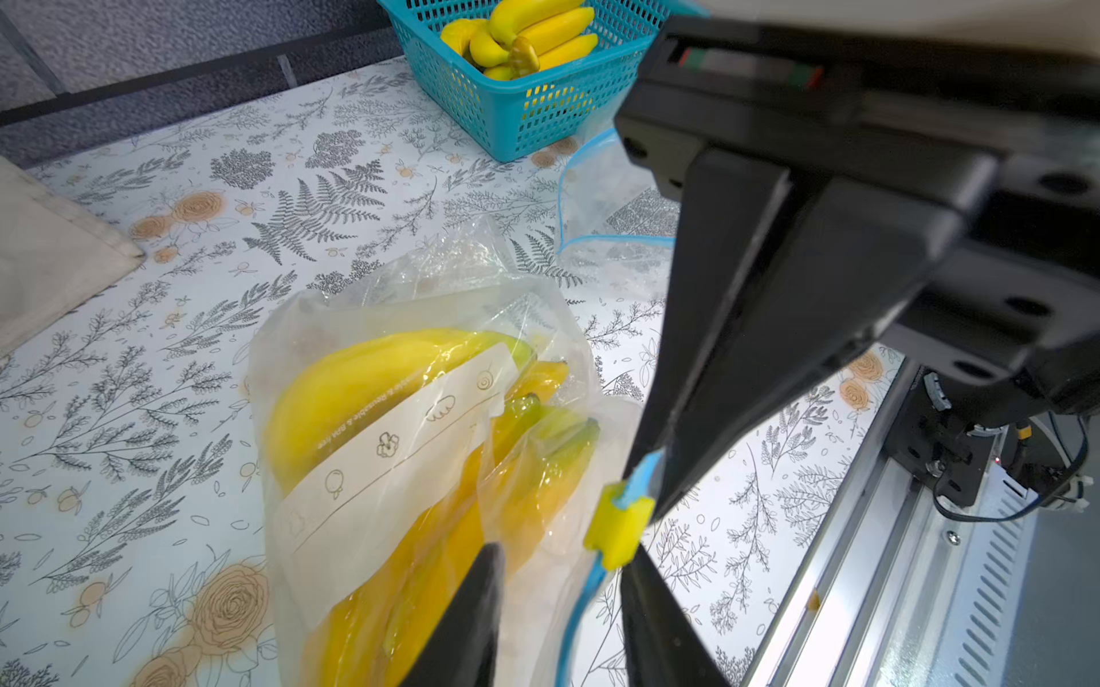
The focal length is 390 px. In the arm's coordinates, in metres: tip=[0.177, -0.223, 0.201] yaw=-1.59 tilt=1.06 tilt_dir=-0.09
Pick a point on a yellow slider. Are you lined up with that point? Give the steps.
Yellow slider: at (619, 526)
Spot straight below the gripper: (521, 593)
Offset right in the picture ≈ 0.012 m
Offset up in the picture ≈ 0.004 m
Picture right, in the arm's axes = (cos(yaw), sin(yaw)) = (cos(-1.59), sin(-1.59)) = (-0.019, -1.000)
Picture up, in the arm's axes = (-sin(yaw), cos(yaw)) = (1.000, -0.019)
Move = offset right * picture right + offset up * picture up = 0.012 * (-0.019, -1.000) + 0.004 * (1.000, -0.019) = (0.004, -0.012) m
Target = tip + move = (0.177, -0.223) + (0.004, -0.012) = (0.181, -0.235) m
Distance to move = sqrt(0.004^2 + (-0.012)^2) = 0.013 m
Lined up (within 0.02 m)? 0.013 < 0.02, so yes
